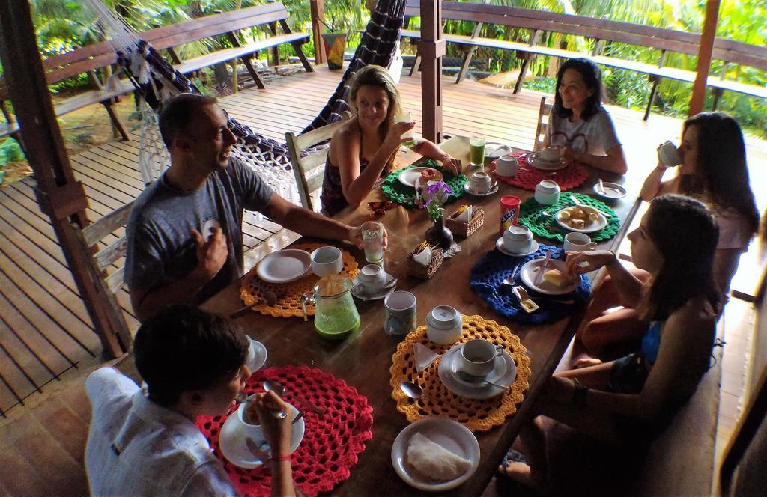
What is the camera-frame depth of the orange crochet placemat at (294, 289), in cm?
146.0
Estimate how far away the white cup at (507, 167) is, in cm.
206.8
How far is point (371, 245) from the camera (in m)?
1.55
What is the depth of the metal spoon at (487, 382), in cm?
112.0
